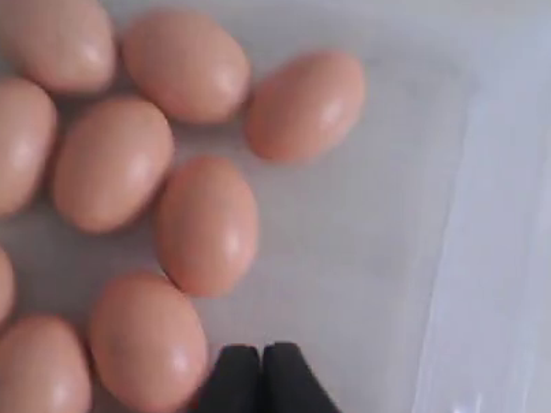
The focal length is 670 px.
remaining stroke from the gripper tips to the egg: 105 millimetres.
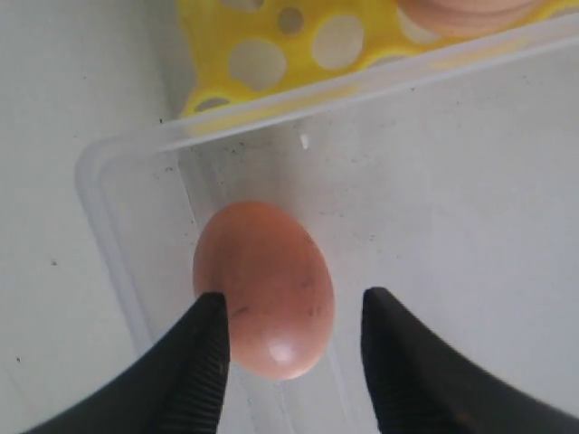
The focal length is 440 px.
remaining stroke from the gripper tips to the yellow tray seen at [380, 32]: 23 millimetres.
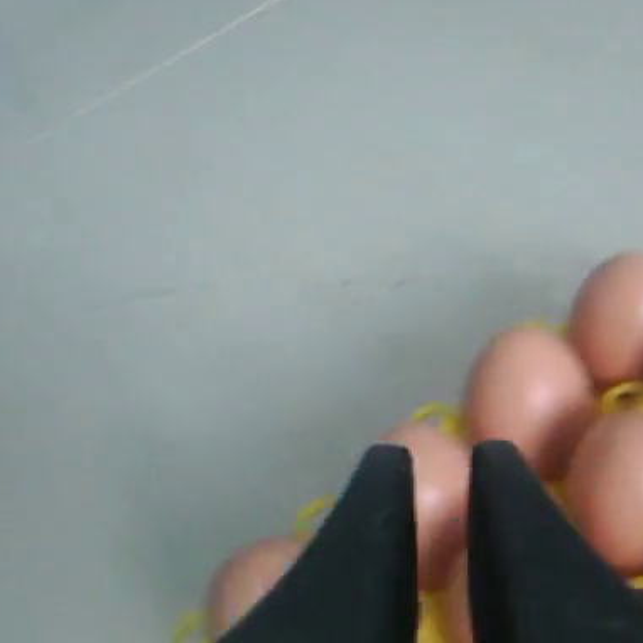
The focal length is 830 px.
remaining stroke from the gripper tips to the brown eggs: 98 millimetres.
